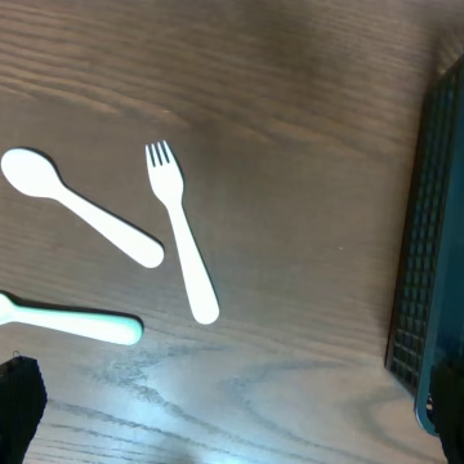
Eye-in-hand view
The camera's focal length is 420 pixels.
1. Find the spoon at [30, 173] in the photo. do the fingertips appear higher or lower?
Lower.
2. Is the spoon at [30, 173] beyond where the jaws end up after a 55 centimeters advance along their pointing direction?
No.
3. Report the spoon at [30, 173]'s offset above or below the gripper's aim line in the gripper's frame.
Down 3.8 centimeters.
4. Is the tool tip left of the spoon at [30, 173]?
No.
